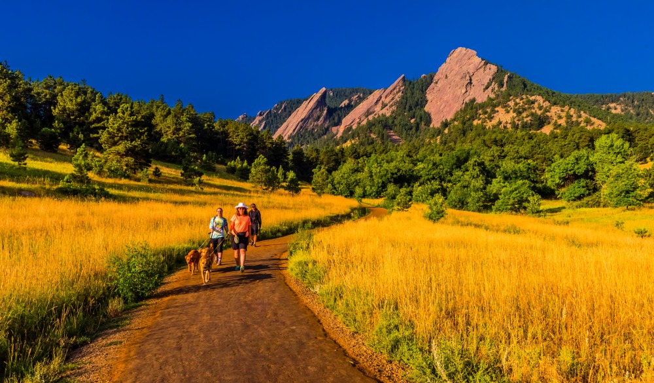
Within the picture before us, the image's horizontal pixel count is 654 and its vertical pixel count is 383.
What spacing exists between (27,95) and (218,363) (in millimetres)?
89191

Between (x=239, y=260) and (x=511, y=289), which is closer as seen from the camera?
(x=511, y=289)

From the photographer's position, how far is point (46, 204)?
15328 mm

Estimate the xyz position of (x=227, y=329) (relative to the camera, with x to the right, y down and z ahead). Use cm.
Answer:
(-161, 223, 470)

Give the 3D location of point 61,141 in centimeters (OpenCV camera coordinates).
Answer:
(-4699, -881, 5162)

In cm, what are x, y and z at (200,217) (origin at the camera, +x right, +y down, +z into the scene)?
(-749, 155, 1725)

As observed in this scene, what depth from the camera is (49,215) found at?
1322 centimetres

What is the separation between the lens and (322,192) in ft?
234

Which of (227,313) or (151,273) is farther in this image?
(151,273)

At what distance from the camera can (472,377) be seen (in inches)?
127

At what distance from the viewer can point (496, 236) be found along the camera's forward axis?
1405 cm

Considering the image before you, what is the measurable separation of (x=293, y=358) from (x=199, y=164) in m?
68.3

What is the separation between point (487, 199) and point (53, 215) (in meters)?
53.1

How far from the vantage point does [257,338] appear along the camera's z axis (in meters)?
4.45

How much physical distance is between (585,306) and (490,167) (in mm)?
69837

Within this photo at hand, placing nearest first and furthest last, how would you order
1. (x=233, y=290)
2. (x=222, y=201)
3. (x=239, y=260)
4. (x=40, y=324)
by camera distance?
(x=40, y=324), (x=233, y=290), (x=239, y=260), (x=222, y=201)

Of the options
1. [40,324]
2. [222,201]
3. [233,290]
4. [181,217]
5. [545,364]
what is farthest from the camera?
[222,201]

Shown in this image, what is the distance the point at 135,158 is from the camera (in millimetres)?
36719

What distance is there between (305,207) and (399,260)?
930 inches

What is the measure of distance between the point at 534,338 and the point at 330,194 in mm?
66443

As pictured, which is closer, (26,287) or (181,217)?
(26,287)

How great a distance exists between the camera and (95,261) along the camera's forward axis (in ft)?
23.3

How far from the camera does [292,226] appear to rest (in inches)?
781
